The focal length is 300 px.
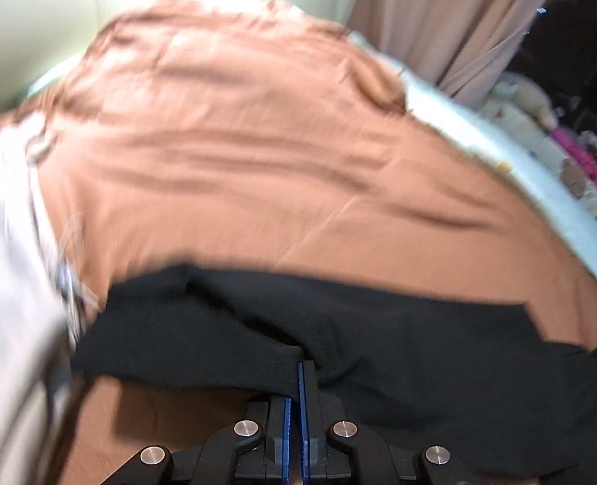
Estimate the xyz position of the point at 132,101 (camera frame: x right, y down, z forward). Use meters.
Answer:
(-0.179, -0.164, 0.269)

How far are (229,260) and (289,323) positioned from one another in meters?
0.102

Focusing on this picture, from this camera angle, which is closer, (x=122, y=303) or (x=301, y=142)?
(x=122, y=303)

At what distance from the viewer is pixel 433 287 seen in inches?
10.55

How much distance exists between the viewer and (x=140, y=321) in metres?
0.113

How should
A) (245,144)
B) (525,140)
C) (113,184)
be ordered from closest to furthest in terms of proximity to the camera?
1. (113,184)
2. (245,144)
3. (525,140)

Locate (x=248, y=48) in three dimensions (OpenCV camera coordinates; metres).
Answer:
(-0.061, -0.253, 0.325)

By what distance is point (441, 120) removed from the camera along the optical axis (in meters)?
0.673

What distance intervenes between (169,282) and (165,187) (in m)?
0.138

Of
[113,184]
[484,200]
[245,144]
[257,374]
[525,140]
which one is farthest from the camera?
[525,140]

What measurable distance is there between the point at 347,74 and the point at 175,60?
359 mm

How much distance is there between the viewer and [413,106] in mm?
662

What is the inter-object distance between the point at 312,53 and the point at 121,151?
34.2 centimetres

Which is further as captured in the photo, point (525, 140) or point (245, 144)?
point (525, 140)

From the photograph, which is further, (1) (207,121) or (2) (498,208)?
(2) (498,208)

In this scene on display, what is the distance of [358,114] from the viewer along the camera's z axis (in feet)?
1.587

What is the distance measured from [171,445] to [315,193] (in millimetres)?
252

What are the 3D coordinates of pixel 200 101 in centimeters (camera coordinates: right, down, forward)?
(-10.6, -16.1, 29.5)

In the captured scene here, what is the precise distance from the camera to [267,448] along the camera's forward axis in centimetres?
6.7

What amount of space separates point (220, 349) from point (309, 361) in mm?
36

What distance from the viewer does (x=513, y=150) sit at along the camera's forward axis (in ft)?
2.636

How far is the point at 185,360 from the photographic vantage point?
10.4 cm

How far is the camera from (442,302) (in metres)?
0.219
